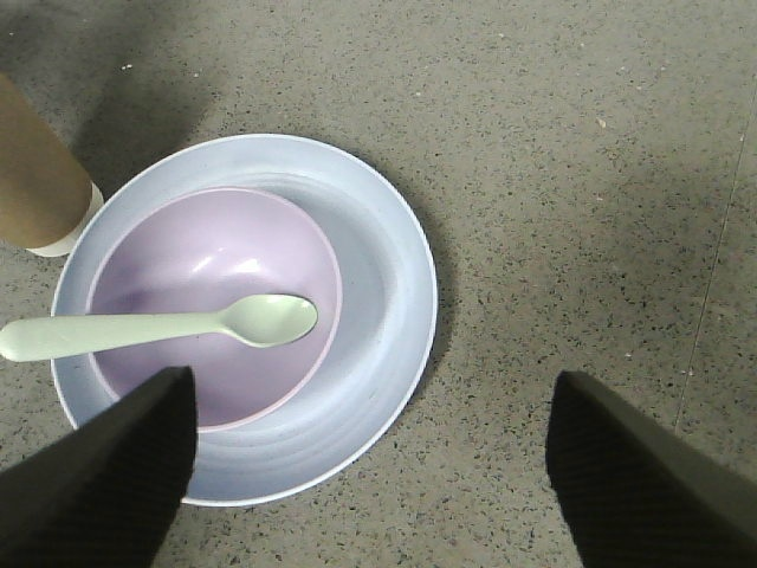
Q1. How far is the bowl near (214, 247) from where the picture was taken, in mm? No need to be exact.
A1. 361

Q2. Give the depth of the cup relative to the camera. Use mm. No need to be exact.
A2. 337

Q3. Which way must you shift to be aligned with the cup: left or right?
A3. left

Q4. is the gripper right of the pale mint-green spoon
A4. yes

